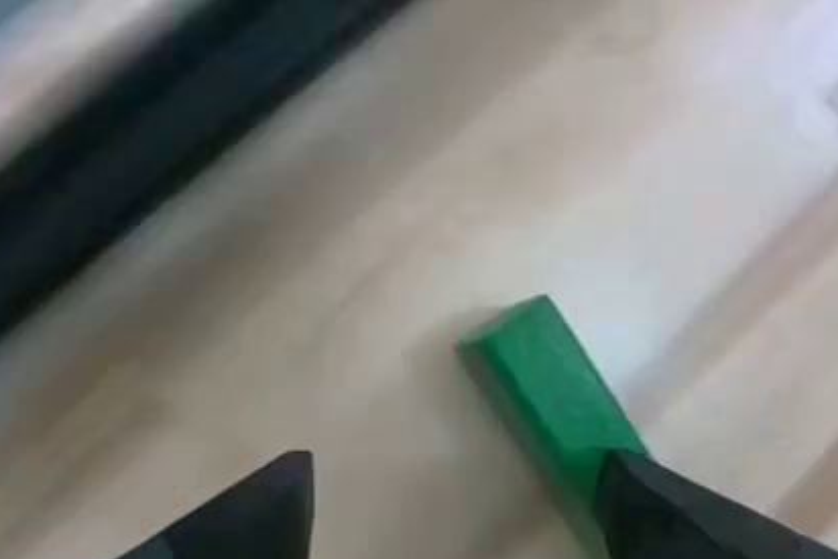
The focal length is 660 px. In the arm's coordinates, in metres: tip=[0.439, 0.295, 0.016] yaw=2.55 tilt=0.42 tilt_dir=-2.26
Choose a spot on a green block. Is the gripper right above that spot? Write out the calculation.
Green block: at (552, 395)
Going straight down, the gripper lands at: (453, 473)
Error right in the image ≈ 0.017 m
Error up in the image ≈ 0.015 m
Image right, in the arm's axes = (cos(yaw), sin(yaw)) = (cos(2.55), sin(2.55)) = (-0.830, 0.558)
Image up, in the arm's axes = (-sin(yaw), cos(yaw)) = (-0.558, -0.830)
Move = error right * image right + error up * image up = 0.017 * (-0.830, 0.558) + 0.015 * (-0.558, -0.830) = (-0.022, -0.003) m
Target = tip + move = (0.439, 0.295) + (-0.022, -0.003) = (0.417, 0.292) m
Distance to move = sqrt((-0.022)^2 + (-0.003)^2) = 0.022 m
Lined up (within 0.02 m)? 0.022 >= 0.02, so no
